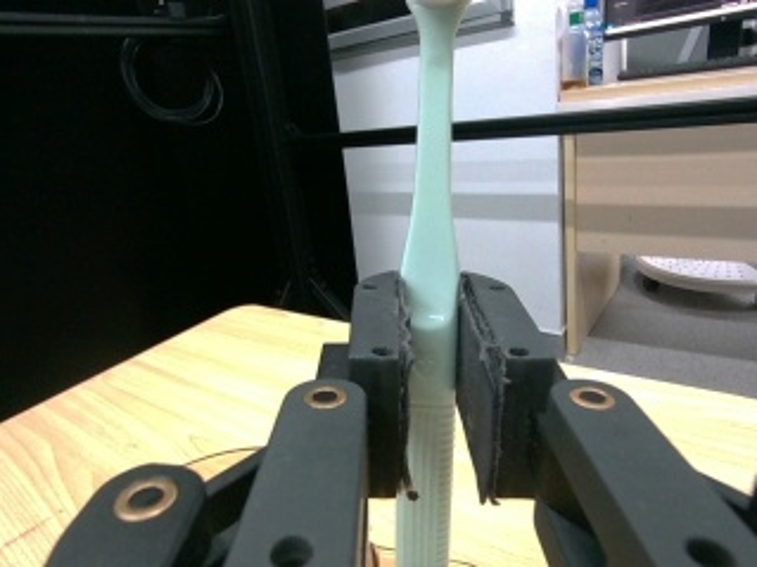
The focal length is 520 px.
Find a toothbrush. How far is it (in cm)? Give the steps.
Position in the image: (430, 238)
Edge pixels: (404, 283), (456, 285)
Apparent size = sqrt((456 - 404)^2 + (285 - 283)^2) = 52 px
Actual size ≈ 1.0 cm
Depth = focal length * actual size / apparent size = 520 * 1.0 / 52 = 10.0 cm
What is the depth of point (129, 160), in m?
1.233
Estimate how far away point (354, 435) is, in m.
0.064
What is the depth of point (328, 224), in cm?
152.7
